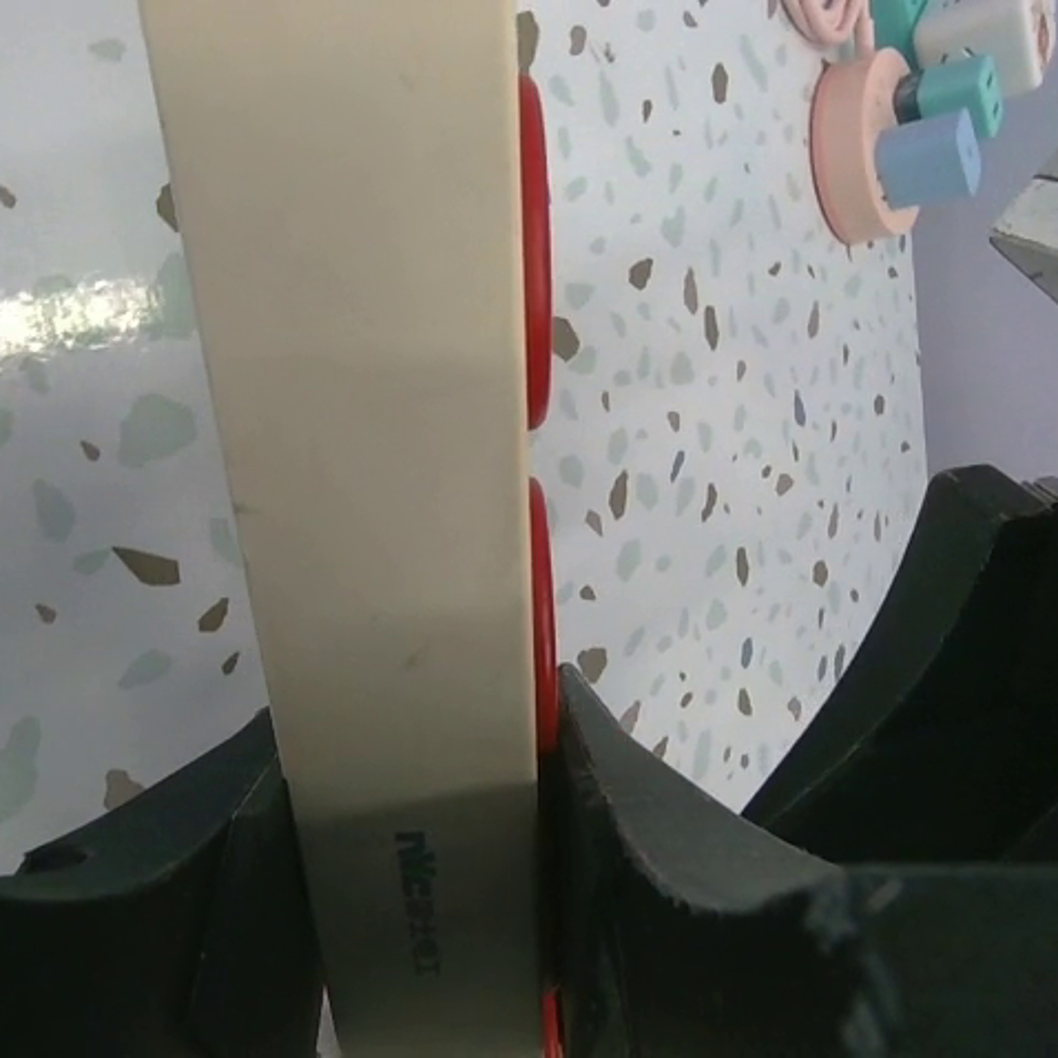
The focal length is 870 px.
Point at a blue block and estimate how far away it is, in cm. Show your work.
Pixel: (930, 160)
Opposite edges: (920, 122), (938, 202)
Size in the image = √((938 - 920)² + (202 - 122)²) = 82 px
Actual size ≈ 4.2 cm
Distance = focal length · actual size / size in the image = 870 · 4.2 / 82 = 44.6 cm
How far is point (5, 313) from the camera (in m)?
0.184
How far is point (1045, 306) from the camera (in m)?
0.578
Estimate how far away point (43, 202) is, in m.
0.189
